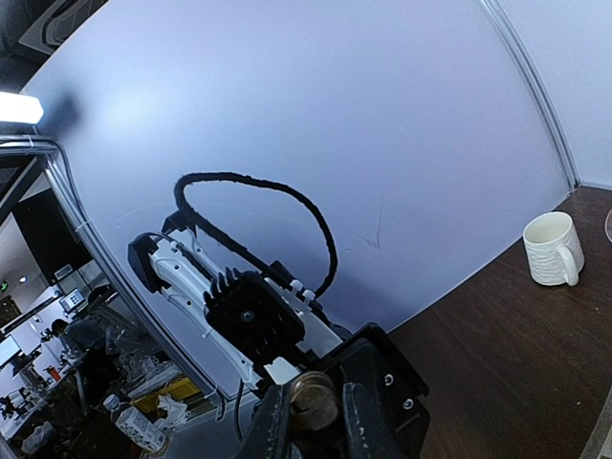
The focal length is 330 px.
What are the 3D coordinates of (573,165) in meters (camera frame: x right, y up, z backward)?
(0.638, 0.149, -0.599)

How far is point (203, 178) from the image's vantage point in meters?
0.595

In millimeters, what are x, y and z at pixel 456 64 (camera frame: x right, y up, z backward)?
(305, 340, -574)

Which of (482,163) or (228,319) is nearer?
(228,319)

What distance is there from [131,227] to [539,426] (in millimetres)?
757

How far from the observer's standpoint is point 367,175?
61.3 cm

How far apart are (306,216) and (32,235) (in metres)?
0.659

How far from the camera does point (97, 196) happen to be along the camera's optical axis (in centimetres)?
58.8

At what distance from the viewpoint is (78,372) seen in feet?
8.259

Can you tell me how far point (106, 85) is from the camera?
54.2cm

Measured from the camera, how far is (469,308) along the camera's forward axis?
20.50 inches

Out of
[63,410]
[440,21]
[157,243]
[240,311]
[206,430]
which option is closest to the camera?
[240,311]

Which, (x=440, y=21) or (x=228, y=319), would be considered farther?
(x=440, y=21)

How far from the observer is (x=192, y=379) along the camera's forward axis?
66.3 centimetres

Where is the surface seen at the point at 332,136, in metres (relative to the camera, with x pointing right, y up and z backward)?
(0.041, 0.171, -0.595)

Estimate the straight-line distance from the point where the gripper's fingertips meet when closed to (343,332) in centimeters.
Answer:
19.0

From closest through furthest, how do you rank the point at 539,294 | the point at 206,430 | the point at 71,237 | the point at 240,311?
the point at 240,311
the point at 539,294
the point at 206,430
the point at 71,237

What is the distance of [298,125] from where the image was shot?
587mm

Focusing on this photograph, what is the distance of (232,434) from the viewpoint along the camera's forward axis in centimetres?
55.8

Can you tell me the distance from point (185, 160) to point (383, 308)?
0.507 m

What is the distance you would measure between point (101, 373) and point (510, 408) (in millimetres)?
3811

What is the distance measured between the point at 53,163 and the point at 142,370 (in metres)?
0.644

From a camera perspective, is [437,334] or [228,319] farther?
[437,334]

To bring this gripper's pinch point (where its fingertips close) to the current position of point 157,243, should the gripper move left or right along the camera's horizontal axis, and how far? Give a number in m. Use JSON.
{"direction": "left", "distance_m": 0.191}

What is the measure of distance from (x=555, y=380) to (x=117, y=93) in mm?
879

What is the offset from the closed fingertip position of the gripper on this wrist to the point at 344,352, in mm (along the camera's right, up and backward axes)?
(19, -20, -91)

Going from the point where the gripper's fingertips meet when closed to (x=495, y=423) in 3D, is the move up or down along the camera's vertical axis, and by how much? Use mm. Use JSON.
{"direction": "down", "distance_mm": 183}
